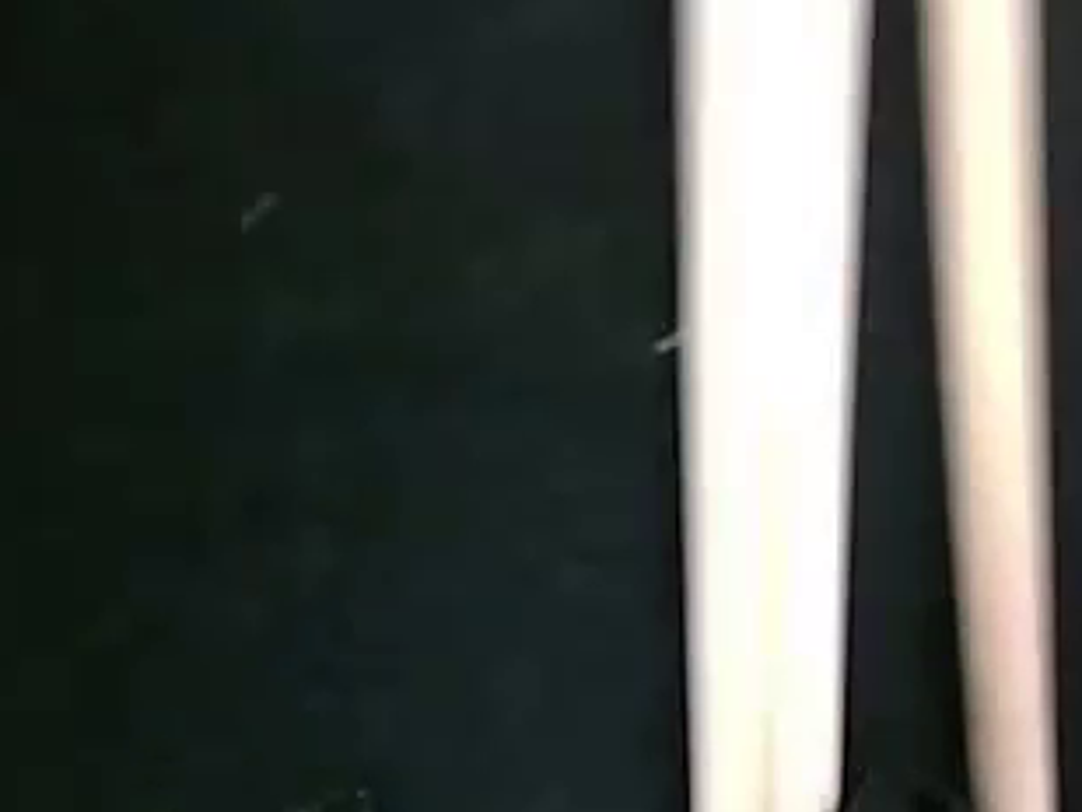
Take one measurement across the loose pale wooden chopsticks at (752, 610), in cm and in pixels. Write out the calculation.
Real size ≈ 1.2 cm
Edge pixels: (684, 610), (845, 610)
Size in the image = 845 − 684 = 161 px
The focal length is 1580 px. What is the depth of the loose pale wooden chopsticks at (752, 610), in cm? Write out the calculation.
Distance = focal length × real size / size in the image = 1580 × 1.2 / 161 = 11.8 cm
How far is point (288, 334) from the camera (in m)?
0.11
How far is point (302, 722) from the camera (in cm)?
11.8
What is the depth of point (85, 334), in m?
0.11
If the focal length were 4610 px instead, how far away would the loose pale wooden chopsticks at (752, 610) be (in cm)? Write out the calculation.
Distance = focal length × real size / size in the image = 4610 × 1.2 / 161 = 34.4 cm
